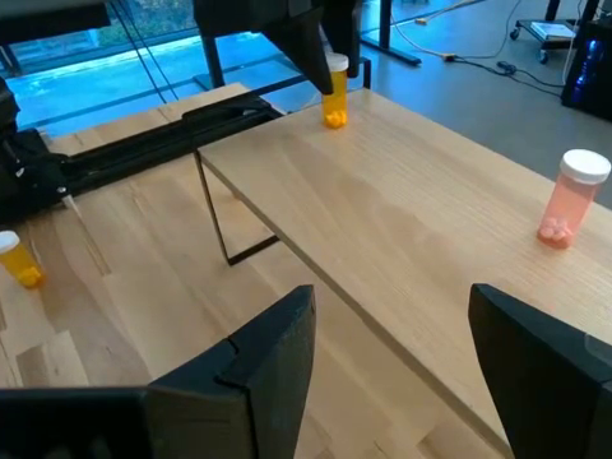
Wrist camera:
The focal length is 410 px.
> If I tell someone to run a cable straight from the camera to one object, which needs less cable, the cap located at (335,59) or the pink bottle located at (585,166)?
[1] the cap
[2] the pink bottle
2
> If a second camera were placed far out along the first camera's view direction, facing back at it, which object would it see as more distant, the cap located at (335,59) or the pink bottle located at (585,166)?
[1] the cap
[2] the pink bottle
2
> If crop_x is updated from the cap located at (335,59)'s center x to the pink bottle located at (585,166)'s center x, does the crop move toward the left or right?
[1] right
[2] left
1
> If I put my fingers on the right side of the cap located at (335,59), from the camera's view, are they between the cap located at (335,59) and the pink bottle located at (585,166)?
[1] no
[2] yes
2
> If this photo were turned upside down, which would then appear lower in it: the pink bottle located at (585,166) or the cap located at (335,59)?
[1] the pink bottle
[2] the cap
2
